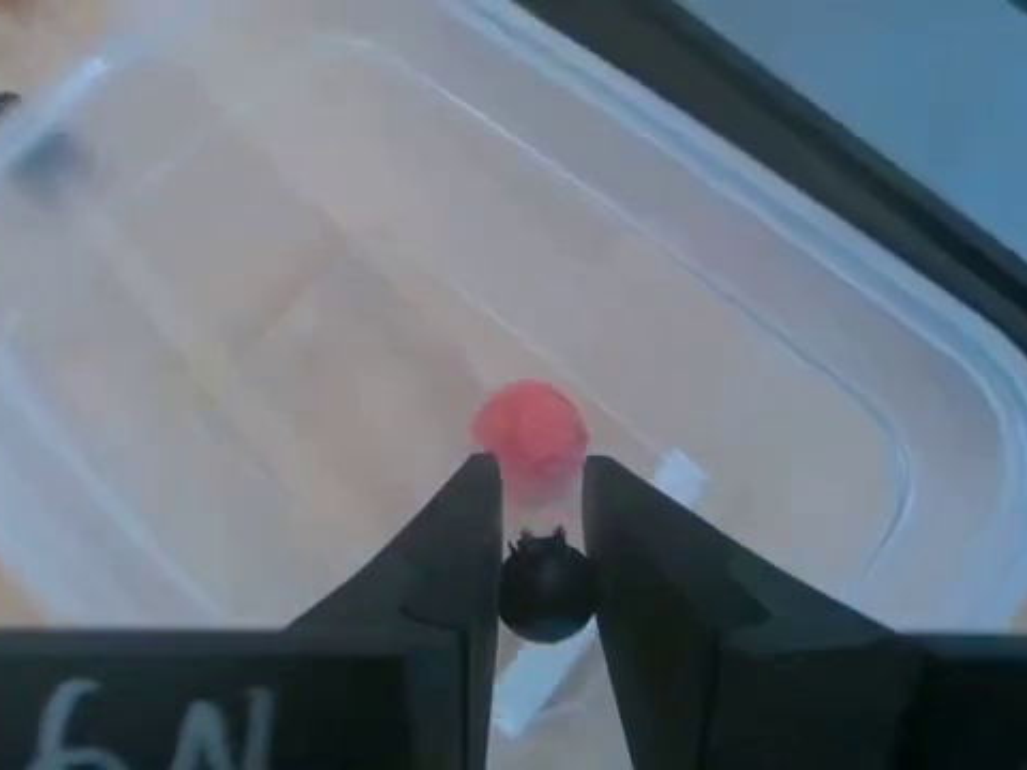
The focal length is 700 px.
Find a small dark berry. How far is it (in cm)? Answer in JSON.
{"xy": [542, 593], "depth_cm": 8.8}
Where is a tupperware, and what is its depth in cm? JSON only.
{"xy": [443, 386], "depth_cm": 18.9}
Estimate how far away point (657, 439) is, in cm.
18.0
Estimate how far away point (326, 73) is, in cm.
22.2
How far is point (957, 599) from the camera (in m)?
0.167
